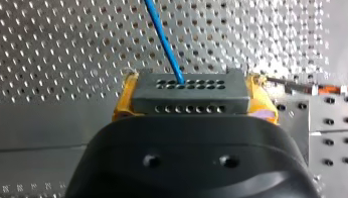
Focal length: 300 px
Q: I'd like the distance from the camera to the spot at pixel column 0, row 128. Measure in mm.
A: 423
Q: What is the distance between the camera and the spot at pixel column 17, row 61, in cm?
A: 41.3
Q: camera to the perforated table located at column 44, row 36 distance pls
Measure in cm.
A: 40.5
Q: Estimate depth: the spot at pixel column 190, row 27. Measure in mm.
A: 408
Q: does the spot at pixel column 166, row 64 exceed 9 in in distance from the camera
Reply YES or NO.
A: YES
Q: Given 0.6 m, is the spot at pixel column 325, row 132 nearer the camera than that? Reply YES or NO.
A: YES
